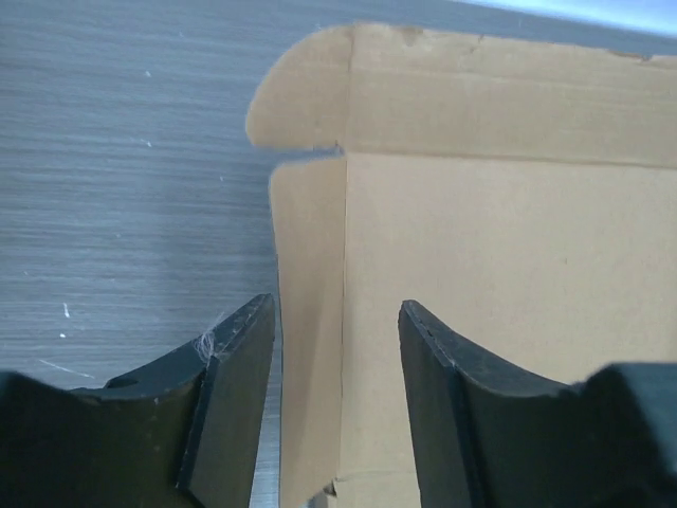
Question: The point at [266, 218] — depth? Round it. Answer in a sentence.
Answer: The distance between the lens and the point at [266, 218] is 34cm.

Question: Which object has the greater depth, the point at [230, 445] or the point at [369, 344]? Answer in a sentence.
Answer: Of the point at [230, 445] and the point at [369, 344], the camera is farther from the point at [369, 344].

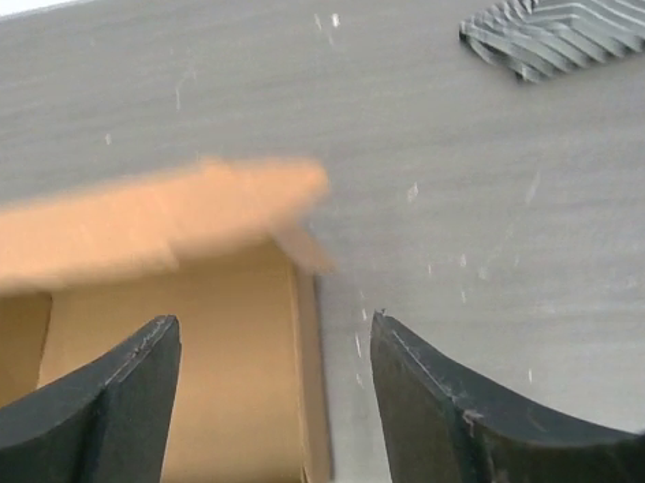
Question: The point at [3, 186] — depth? Round it. Answer in a sentence.
Answer: The distance between the lens and the point at [3, 186] is 55cm.

Question: Which object has the greater depth, the point at [32, 412] or the point at [451, 66]? Answer in a sentence.
Answer: Of the point at [32, 412] and the point at [451, 66], the camera is farther from the point at [451, 66].

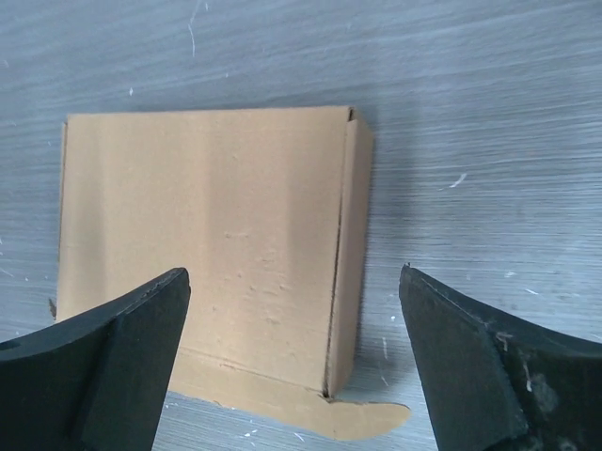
Question: The point at [576, 149] — depth? Round it. Answer in a sentence.
Answer: The distance between the lens and the point at [576, 149] is 23cm.

Question: Which object has the greater depth, the point at [192, 268] or the point at [299, 429]? Answer in a sentence.
Answer: Of the point at [192, 268] and the point at [299, 429], the camera is farther from the point at [299, 429].

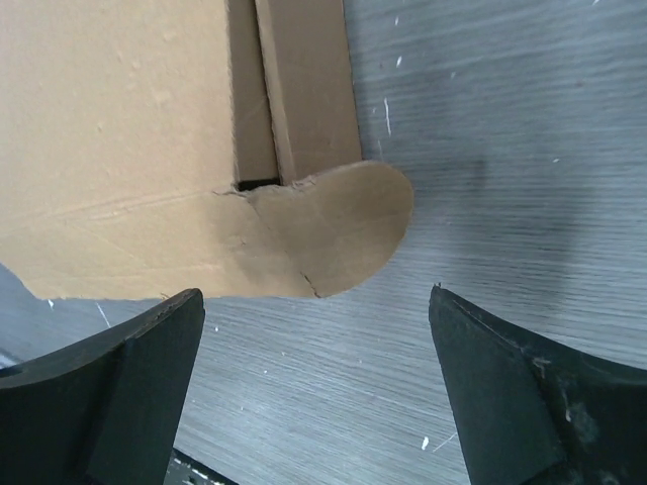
Question: The point at [186, 35] — depth? Round it. Answer in a sentence.
Answer: The distance between the lens and the point at [186, 35] is 15cm.

Question: Which object has the greater depth, the point at [348, 335] or the point at [121, 243]? Answer in a sentence.
Answer: Of the point at [348, 335] and the point at [121, 243], the camera is farther from the point at [348, 335].

